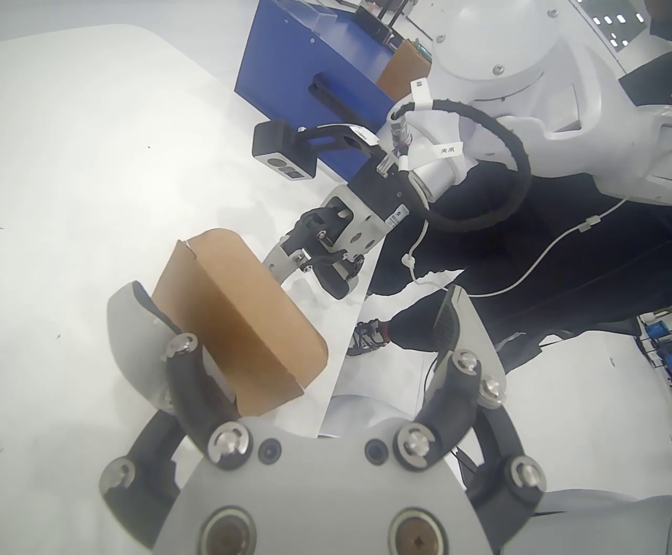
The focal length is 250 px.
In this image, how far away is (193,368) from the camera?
7.5 centimetres

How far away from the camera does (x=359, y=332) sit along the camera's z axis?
3.558 ft

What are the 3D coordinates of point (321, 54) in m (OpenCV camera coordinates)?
(-0.008, -0.345, 0.373)

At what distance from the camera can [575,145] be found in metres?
0.17

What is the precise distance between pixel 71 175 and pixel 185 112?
0.19 meters

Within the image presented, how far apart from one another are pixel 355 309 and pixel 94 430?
28.2cm

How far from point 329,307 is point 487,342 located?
23.9 centimetres

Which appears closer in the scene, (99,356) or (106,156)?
(99,356)

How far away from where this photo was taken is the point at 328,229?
194 millimetres

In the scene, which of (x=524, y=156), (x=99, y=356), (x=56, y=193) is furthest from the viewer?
(x=56, y=193)

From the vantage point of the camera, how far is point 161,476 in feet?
0.22

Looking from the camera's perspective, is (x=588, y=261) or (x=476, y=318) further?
(x=588, y=261)

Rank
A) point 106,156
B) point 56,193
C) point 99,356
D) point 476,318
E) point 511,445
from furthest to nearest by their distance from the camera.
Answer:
1. point 106,156
2. point 56,193
3. point 99,356
4. point 476,318
5. point 511,445

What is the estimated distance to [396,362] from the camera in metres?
1.21

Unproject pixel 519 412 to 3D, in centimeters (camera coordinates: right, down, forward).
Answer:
(124.9, 87.6, 154.8)

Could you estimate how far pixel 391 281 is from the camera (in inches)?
37.85

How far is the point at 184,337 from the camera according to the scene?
0.272 feet

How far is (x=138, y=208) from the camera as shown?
25.8 cm

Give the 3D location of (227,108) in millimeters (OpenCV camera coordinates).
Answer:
(-167, -285, 411)

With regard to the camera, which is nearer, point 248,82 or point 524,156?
point 524,156

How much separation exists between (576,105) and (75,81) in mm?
528

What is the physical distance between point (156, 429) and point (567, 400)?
281.6cm

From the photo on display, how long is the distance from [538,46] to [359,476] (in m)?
0.22
